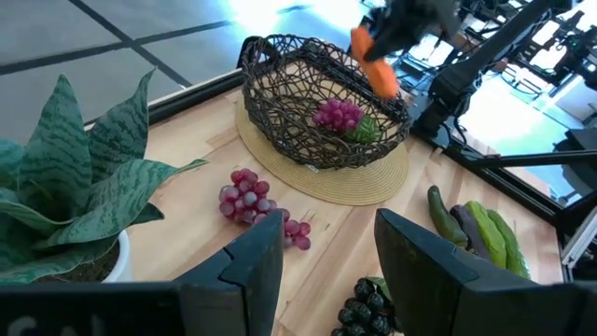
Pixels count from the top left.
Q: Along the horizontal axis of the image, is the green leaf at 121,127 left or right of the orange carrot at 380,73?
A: left
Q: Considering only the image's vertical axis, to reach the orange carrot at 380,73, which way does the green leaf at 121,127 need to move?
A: up
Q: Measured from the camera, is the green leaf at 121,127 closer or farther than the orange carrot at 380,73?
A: closer
